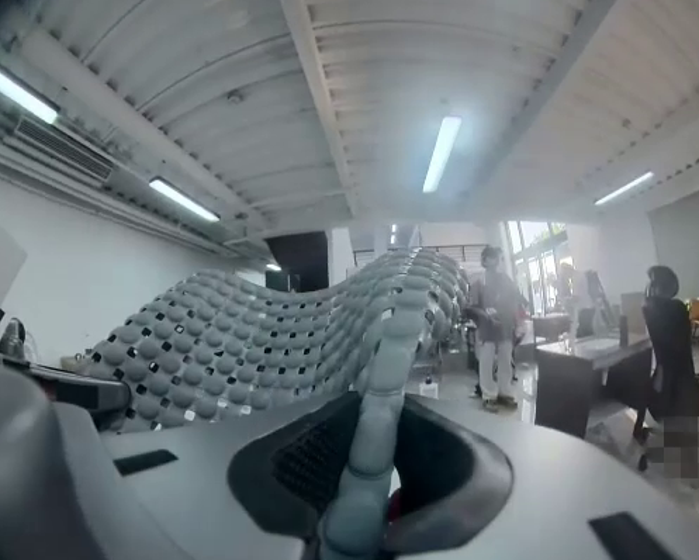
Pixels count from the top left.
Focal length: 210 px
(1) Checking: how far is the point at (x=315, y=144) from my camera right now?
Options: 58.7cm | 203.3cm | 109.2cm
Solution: 203.3cm
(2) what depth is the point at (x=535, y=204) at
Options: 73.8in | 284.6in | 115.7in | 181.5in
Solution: 115.7in
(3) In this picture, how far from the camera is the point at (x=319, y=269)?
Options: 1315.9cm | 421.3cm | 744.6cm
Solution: 421.3cm
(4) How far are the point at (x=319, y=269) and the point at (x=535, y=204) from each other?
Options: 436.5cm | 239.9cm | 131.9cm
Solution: 436.5cm
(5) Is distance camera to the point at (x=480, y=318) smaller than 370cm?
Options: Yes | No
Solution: Yes
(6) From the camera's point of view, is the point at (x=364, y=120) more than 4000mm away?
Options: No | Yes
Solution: No
